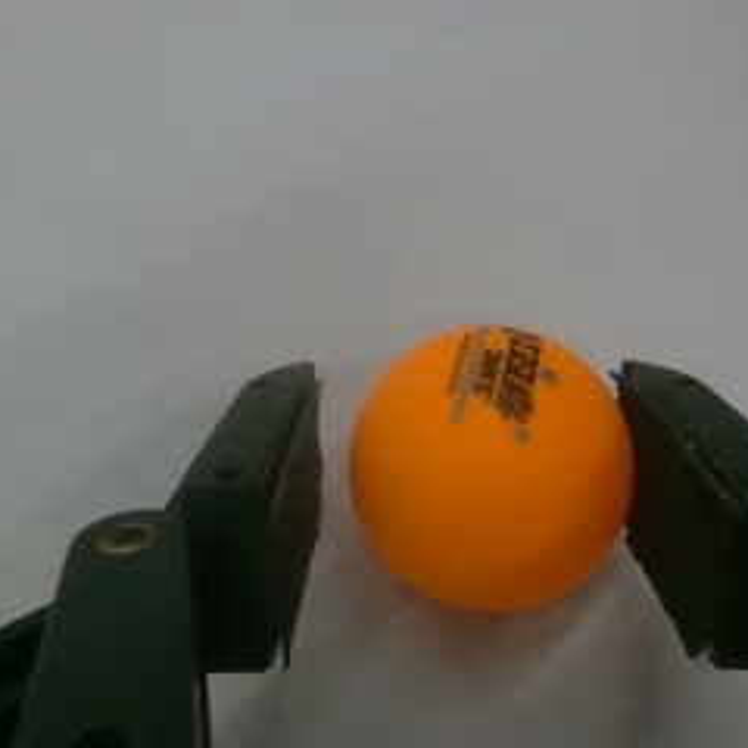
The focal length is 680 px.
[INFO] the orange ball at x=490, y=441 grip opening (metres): 0.03
